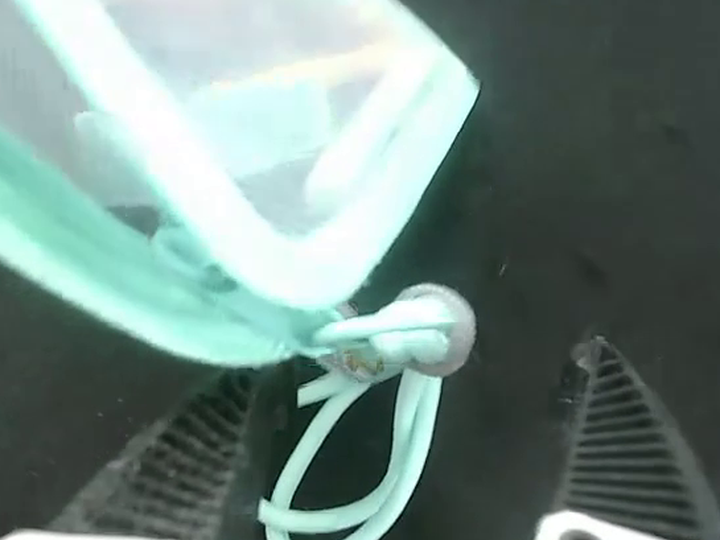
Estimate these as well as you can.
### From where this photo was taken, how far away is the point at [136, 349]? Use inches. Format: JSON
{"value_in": 7.1}

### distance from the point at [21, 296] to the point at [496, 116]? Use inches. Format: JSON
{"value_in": 7.0}

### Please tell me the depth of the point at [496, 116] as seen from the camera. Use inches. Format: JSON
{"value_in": 9.3}

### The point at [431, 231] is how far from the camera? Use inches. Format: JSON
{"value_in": 8.3}

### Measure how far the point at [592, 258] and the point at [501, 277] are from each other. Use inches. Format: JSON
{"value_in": 1.4}

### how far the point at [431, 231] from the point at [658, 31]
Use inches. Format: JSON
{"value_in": 6.1}

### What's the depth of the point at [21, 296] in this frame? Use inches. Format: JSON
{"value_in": 7.2}

